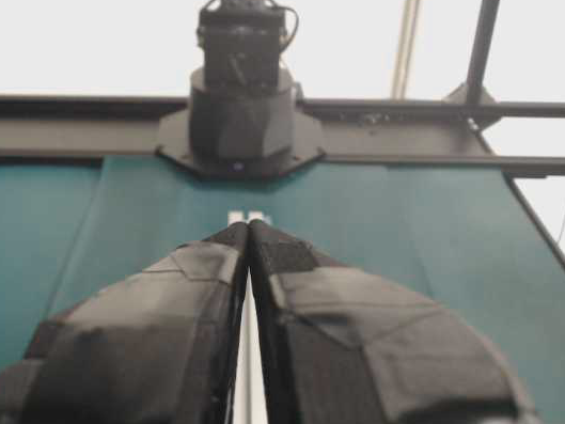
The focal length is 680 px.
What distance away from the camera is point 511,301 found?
1.795ft

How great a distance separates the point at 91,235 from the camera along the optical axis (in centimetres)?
60.3

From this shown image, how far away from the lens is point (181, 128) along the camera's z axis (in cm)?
79.4

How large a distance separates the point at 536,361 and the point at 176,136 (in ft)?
1.506

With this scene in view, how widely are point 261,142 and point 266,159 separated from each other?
0.020m

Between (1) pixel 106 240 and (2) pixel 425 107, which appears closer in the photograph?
(1) pixel 106 240

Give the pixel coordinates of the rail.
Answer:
(250, 217)

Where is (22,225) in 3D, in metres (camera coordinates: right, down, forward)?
(-0.240, 0.013, 0.618)

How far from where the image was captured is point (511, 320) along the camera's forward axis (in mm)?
524

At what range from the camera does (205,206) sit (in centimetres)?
65.4

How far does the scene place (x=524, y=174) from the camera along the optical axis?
783 millimetres

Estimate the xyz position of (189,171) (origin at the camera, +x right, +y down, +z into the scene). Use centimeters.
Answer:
(-9.8, -4.3, 71.3)

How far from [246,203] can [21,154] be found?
0.264 meters

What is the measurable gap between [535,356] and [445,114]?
479 mm

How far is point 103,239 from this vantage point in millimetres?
599

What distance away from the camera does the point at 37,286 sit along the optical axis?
0.542 m

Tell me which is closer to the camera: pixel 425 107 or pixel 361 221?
pixel 361 221
